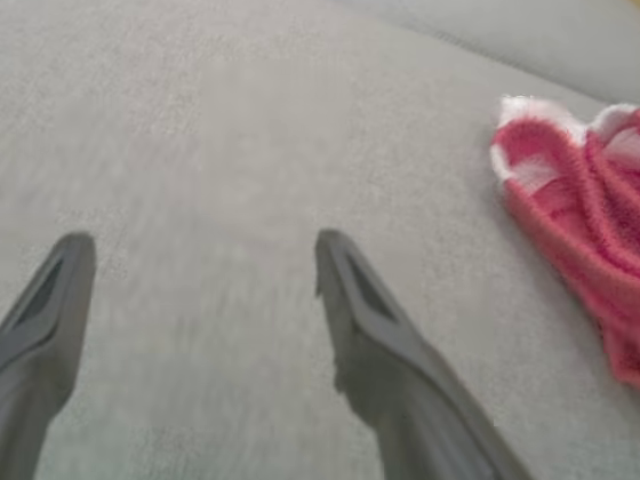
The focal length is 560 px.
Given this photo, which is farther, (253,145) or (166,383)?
(253,145)

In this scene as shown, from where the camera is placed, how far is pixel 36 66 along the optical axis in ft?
0.66

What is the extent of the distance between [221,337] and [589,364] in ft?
0.42

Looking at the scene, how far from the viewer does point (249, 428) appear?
14.3cm

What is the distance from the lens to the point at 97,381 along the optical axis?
0.13 meters

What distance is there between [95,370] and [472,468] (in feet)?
0.32

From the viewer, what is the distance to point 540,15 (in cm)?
71.5

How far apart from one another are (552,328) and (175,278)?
0.13 m

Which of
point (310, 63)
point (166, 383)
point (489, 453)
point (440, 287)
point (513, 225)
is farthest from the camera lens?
point (310, 63)

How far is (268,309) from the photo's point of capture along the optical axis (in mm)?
170

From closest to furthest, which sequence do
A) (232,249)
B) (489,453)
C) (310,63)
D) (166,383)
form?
(489,453)
(166,383)
(232,249)
(310,63)

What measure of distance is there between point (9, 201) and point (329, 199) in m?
0.11

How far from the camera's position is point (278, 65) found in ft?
0.91

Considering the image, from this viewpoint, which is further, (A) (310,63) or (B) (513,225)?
(A) (310,63)

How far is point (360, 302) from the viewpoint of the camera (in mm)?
93

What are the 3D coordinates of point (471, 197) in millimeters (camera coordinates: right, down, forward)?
(62, -18, 253)

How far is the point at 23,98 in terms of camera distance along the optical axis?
0.19m

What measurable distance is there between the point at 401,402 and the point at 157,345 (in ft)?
0.28

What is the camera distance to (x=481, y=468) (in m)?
0.07

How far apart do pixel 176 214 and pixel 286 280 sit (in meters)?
0.04

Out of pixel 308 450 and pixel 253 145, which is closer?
pixel 308 450

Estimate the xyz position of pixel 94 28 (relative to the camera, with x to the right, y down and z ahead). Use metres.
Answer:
(-0.103, -0.099, 0.240)

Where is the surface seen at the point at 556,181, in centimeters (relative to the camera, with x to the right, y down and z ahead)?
(9.4, -2.4, 24.8)
